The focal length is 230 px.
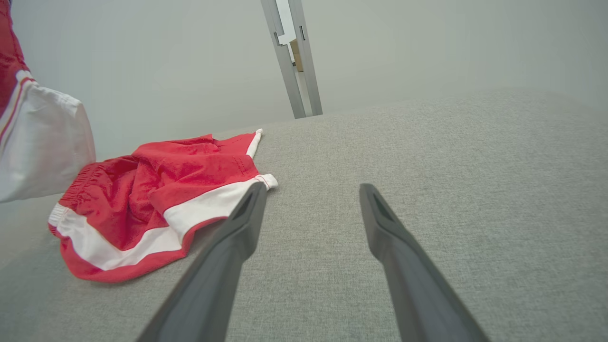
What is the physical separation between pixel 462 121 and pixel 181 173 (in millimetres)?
359

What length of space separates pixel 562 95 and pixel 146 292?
0.578m

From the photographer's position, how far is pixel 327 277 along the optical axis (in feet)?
0.593

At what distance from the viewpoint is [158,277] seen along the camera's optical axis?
218 millimetres

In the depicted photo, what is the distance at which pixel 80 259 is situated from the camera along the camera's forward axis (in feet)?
0.719

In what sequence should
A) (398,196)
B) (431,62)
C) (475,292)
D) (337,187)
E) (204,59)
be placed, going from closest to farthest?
(475,292), (398,196), (337,187), (431,62), (204,59)

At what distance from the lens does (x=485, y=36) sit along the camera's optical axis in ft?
1.899

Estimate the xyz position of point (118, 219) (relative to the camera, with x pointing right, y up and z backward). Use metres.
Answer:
(-0.201, -0.052, -0.249)

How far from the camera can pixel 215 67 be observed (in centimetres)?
71.3

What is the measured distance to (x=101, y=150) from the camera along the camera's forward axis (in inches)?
37.57

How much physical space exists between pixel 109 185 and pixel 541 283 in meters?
0.408

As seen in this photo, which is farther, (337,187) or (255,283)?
(337,187)

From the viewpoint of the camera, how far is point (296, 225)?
0.226m

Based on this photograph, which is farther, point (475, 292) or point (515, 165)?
point (515, 165)

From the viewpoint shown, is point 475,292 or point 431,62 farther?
point 431,62

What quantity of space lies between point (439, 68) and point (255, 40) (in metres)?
0.519

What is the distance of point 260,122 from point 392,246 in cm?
77.0

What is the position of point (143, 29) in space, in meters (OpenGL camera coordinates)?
(-0.472, 0.418, -0.670)

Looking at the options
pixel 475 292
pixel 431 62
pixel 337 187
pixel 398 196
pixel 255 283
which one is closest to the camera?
pixel 475 292

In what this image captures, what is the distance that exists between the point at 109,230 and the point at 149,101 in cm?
71.9

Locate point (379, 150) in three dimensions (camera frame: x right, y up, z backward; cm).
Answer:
(9.4, 2.5, -29.1)

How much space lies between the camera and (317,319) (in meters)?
0.161

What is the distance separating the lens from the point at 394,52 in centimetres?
62.8
